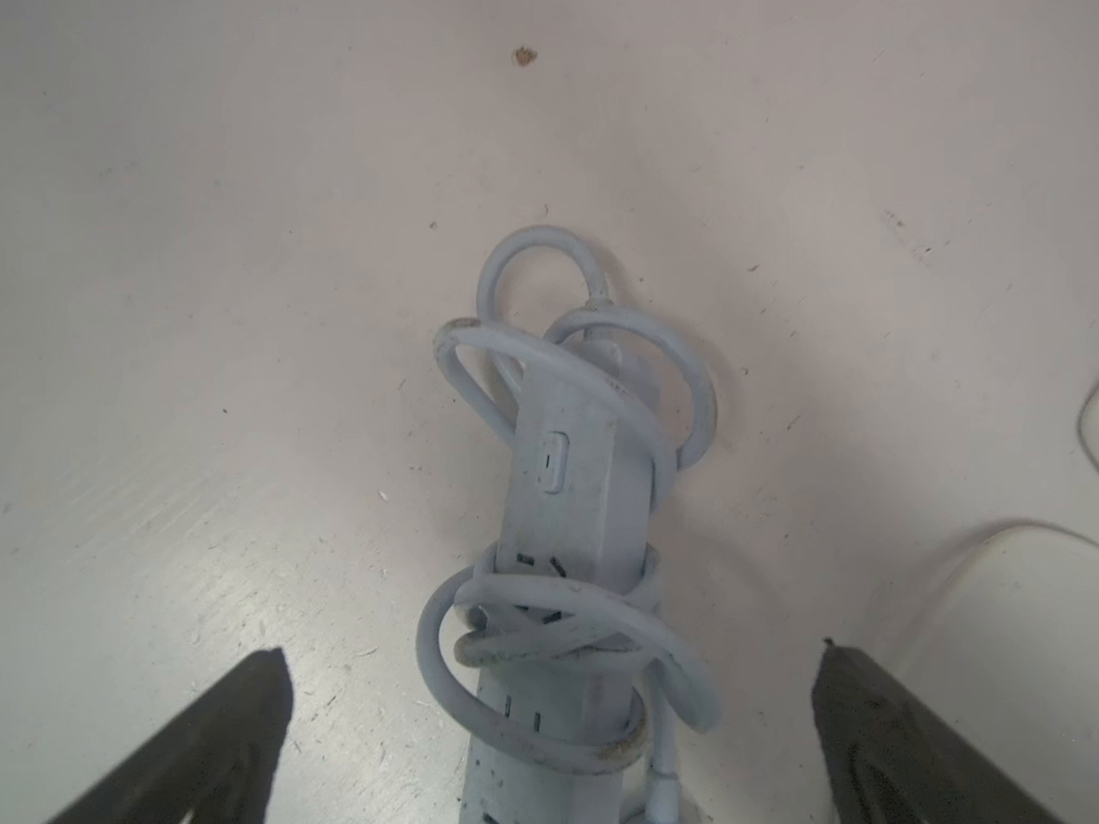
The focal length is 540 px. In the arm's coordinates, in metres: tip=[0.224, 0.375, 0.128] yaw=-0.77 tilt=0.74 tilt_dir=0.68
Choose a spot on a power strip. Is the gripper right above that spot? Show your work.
Power strip: pixel (555, 596)
Where the gripper would land: (497, 613)
Error right in the picture ≈ 0.014 m
Error up in the picture ≈ 0.006 m
Picture right, in the arm's axes = (cos(yaw), sin(yaw)) = (cos(-0.77), sin(-0.77)) = (0.718, -0.696)
Picture up, in the arm's axes = (-sin(yaw), cos(yaw)) = (0.696, 0.718)
Move = error right × picture right + error up × picture up = 0.014 × (0.718, -0.696) + 0.006 × (0.696, 0.718) = (0.014, -0.005) m
Goal = tip + move = (0.224, 0.375) + (0.014, -0.005) = (0.238, 0.370) m
Length of the move = √(0.014² + (-0.005)²) = 0.015 m
Lined up (within 0.02 m)? 0.015 < 0.02, so yes
